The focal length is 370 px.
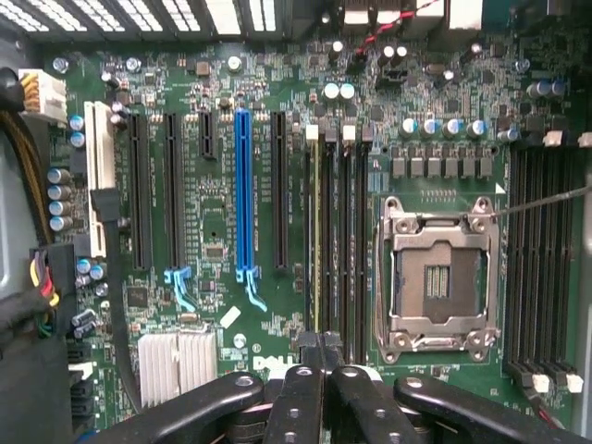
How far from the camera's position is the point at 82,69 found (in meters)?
0.211

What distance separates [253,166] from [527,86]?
0.173 metres

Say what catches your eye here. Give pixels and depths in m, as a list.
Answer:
- ram (315, 230): 0.220 m
- finned silver heat sink (175, 365): 0.219 m
- socket (442, 278): 0.223 m

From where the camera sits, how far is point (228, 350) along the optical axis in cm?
22.6

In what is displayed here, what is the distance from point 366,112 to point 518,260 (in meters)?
0.130

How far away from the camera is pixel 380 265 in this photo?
0.707 ft

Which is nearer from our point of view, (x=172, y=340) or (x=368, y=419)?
(x=368, y=419)

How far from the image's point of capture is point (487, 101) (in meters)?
0.218

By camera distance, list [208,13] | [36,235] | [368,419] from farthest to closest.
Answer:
[36,235]
[208,13]
[368,419]

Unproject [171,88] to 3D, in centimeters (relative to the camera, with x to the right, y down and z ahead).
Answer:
(-7.3, -8.1, 21.4)

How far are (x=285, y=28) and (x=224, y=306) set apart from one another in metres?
0.165

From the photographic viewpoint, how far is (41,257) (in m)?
0.192

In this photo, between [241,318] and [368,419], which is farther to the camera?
[241,318]

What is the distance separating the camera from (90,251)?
21.4cm

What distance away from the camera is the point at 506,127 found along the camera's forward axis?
0.218 metres

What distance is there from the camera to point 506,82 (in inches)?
8.59

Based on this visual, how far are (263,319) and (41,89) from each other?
17.7 centimetres

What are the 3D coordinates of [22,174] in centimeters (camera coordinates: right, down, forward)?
(-15.3, -2.9, 20.2)
